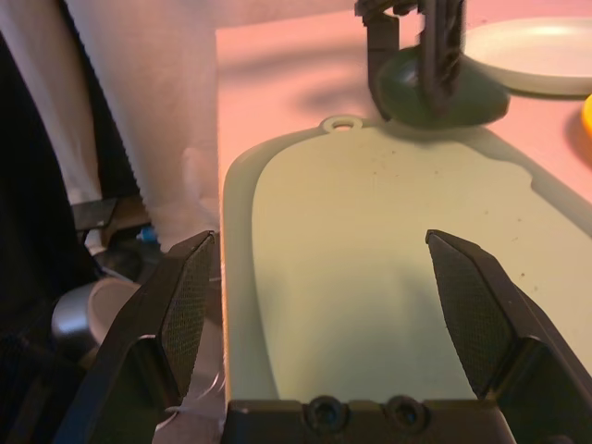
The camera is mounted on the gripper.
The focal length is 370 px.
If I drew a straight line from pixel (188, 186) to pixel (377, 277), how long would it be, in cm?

86.5 cm

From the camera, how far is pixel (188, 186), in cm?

97.6 cm

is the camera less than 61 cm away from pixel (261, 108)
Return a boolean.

true

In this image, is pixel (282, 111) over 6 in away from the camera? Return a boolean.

true

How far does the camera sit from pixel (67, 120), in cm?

78.8 cm

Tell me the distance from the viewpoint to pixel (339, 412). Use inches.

2.4 in

